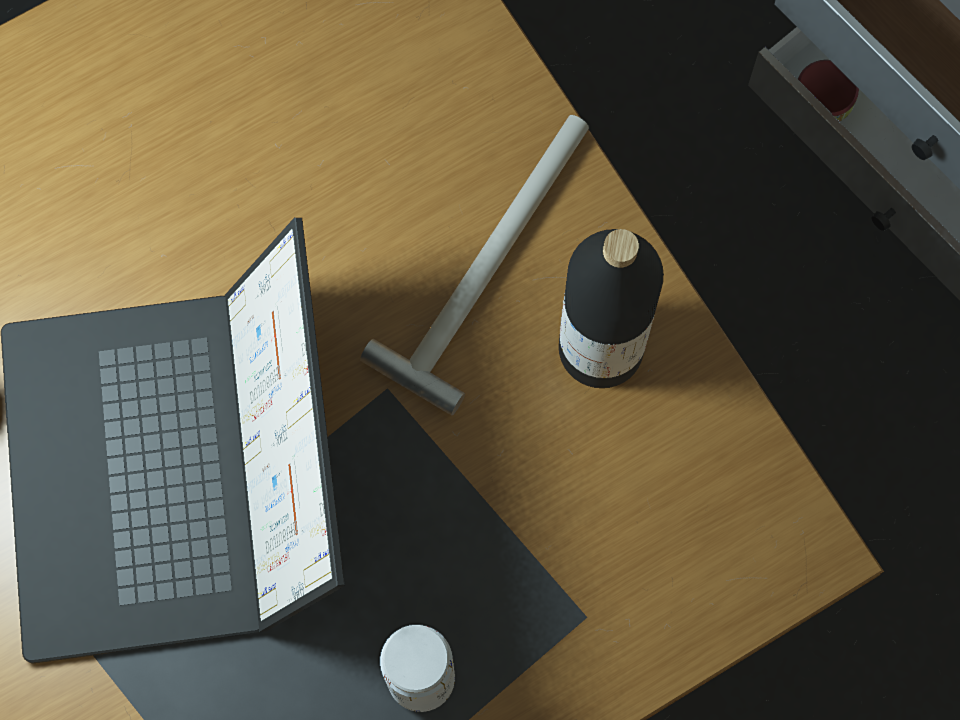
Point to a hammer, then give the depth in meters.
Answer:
[474,282], 1.972 meters

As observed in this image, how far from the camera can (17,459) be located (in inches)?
76.18

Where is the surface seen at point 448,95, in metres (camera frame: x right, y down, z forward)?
(-0.034, -0.283, 2.058)

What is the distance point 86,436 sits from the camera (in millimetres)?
1941

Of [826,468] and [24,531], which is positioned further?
[826,468]

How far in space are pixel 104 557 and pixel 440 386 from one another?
375mm

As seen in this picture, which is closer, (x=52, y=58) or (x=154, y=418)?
(x=154, y=418)

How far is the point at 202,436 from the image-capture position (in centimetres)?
194.0

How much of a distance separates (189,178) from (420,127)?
0.251 m

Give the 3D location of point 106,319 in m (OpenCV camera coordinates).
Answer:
(-0.384, -0.042, 1.976)

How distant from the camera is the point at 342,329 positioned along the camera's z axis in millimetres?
1985

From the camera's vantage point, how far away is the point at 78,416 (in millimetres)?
1947

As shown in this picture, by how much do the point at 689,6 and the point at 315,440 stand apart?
1.328 meters

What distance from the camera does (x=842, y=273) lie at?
8.938 ft

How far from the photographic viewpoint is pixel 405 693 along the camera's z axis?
5.737ft

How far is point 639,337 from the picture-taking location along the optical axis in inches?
71.95

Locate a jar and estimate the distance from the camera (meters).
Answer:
(418, 668), 1.737 meters

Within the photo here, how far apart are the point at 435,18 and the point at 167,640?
72.3 centimetres
